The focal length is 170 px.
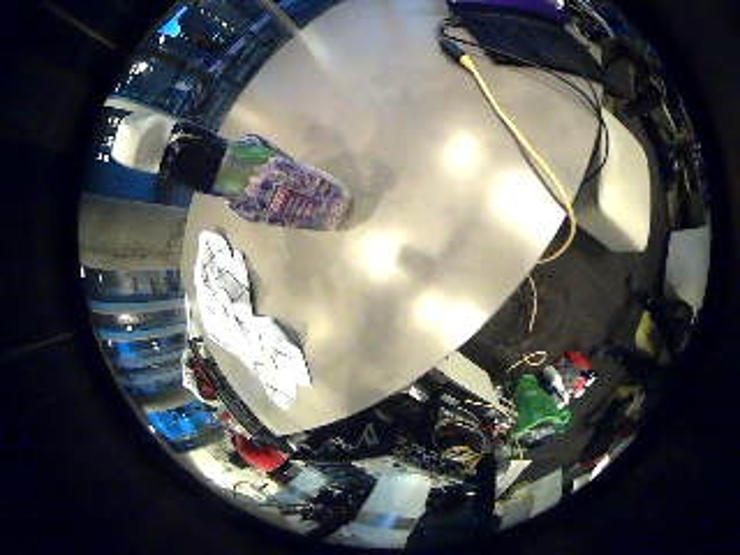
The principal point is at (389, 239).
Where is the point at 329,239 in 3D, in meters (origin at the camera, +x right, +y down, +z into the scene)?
(-0.091, 0.011, 0.238)

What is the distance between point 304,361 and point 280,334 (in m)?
0.06

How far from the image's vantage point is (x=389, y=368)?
202 mm

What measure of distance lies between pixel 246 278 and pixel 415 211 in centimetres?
35.4

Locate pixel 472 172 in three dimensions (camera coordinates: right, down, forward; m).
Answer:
(0.095, -0.071, 0.192)

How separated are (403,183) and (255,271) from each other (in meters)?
0.33

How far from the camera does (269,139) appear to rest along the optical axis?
11.88 inches

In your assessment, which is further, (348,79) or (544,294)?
(544,294)

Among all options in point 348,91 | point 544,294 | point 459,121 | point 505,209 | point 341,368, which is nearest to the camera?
point 505,209

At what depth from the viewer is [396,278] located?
0.685ft

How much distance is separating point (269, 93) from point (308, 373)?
692 millimetres

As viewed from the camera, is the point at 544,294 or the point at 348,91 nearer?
the point at 348,91

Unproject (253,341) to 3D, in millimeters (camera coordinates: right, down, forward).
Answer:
(-278, 218, 243)

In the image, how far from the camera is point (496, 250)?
0.590 feet

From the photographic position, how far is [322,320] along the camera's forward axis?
235mm

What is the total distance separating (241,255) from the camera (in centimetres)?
29.3

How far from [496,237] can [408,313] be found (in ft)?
0.45

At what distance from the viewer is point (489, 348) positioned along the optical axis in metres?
0.74

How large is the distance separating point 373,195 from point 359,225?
0.04m

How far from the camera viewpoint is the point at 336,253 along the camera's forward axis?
234mm

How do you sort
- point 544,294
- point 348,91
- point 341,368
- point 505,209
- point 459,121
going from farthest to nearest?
1. point 544,294
2. point 348,91
3. point 341,368
4. point 459,121
5. point 505,209

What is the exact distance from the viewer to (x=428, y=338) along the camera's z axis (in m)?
0.19

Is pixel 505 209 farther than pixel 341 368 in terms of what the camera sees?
No
